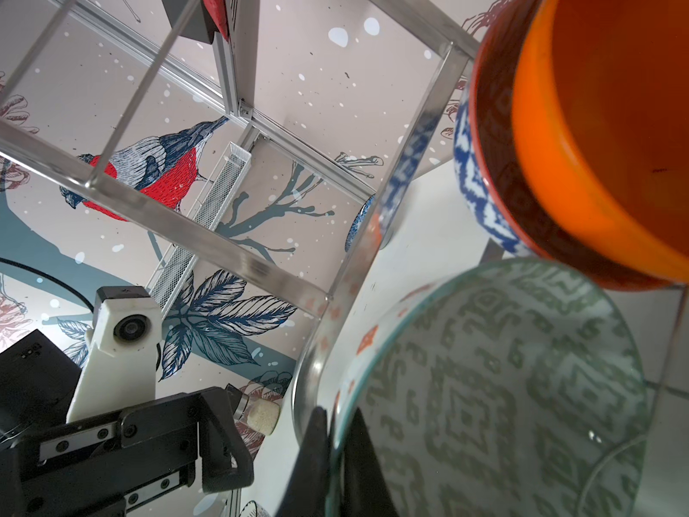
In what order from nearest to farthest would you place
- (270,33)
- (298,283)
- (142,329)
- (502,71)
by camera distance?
(502,71) < (298,283) < (142,329) < (270,33)

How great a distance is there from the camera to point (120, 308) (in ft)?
0.60

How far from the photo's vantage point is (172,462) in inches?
8.43

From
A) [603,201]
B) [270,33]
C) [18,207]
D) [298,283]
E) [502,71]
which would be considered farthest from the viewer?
[18,207]

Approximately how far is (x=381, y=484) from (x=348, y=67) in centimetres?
52.5

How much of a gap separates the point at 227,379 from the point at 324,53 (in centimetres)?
69.1

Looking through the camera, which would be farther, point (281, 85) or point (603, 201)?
point (281, 85)

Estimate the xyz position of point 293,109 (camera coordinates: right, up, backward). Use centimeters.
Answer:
(-11.4, 31.3, -64.2)

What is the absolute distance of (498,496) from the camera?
127 mm

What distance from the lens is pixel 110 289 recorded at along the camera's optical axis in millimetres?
203

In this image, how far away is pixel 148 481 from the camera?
0.671ft

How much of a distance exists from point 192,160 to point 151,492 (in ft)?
2.19

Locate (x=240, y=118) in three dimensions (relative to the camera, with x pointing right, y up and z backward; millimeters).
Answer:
(-260, 325, -707)

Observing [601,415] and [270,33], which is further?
[270,33]

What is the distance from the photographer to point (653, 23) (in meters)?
0.10

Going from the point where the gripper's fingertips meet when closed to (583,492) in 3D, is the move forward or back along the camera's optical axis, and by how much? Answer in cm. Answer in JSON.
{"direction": "forward", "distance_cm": 2.0}

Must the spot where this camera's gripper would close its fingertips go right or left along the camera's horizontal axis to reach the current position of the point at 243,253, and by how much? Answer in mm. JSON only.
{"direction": "left", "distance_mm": 42}

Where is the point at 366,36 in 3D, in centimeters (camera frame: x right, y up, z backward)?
(3.0, 29.1, -40.4)

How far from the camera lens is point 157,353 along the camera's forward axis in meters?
0.22

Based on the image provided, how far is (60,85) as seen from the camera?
0.62 metres

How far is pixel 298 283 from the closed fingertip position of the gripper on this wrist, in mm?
60

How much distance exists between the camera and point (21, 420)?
8.24 inches

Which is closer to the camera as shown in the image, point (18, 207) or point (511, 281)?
point (511, 281)

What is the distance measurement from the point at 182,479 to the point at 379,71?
516 millimetres

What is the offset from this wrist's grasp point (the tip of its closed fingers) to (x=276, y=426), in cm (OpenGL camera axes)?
(-14.5, -29.1, -53.2)

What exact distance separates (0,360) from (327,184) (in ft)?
2.22

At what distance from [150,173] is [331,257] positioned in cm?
48.2
